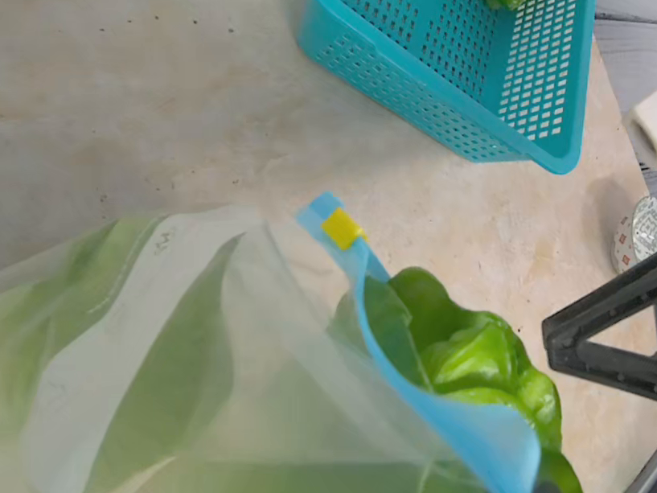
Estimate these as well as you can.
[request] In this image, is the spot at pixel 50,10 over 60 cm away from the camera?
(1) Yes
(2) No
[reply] 2
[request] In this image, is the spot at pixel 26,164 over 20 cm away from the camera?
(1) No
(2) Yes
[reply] 2
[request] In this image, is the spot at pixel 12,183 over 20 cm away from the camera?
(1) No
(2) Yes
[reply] 2
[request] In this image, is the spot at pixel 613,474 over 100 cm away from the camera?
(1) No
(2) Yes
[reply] 1
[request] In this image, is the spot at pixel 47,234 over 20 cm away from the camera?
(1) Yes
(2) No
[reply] 1
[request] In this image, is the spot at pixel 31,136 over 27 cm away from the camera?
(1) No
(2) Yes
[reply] 2
